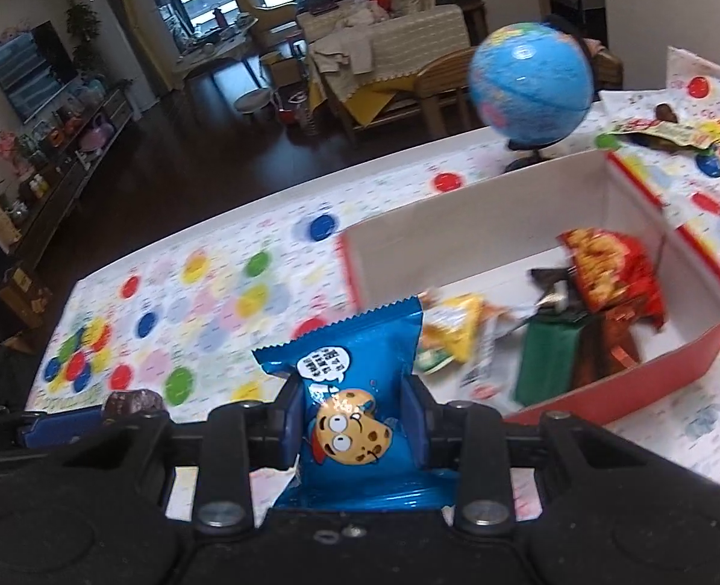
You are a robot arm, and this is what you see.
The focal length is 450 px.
Operator: how far away is the blue cookie packet at pixel <343, 400> from the camera in this shot
Give it in centimetres. Roughly is fine. Answer in JSON.
Robot: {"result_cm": 13}
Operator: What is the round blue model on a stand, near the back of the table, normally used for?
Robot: Learning geography
Operator: i need the depth for point <644, 307>
Give it in centimetres. Roughly is fine. Answer in JSON.
Robot: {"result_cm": 33}
Operator: How much deeper does the red packet at pixel <610, 269> sit in the image than point <419, 318> (centimetres)? Roughly is fine. Answer in JSON.
Robot: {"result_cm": 18}
Operator: Quick one: depth of the green packet at pixel <549, 361> (centimetres)? Roughly is fine. Answer in JSON.
Robot: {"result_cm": 33}
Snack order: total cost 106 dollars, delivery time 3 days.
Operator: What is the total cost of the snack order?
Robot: 106 dollars
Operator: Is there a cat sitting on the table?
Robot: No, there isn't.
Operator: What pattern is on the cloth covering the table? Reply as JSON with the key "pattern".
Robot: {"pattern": "colourful dots"}
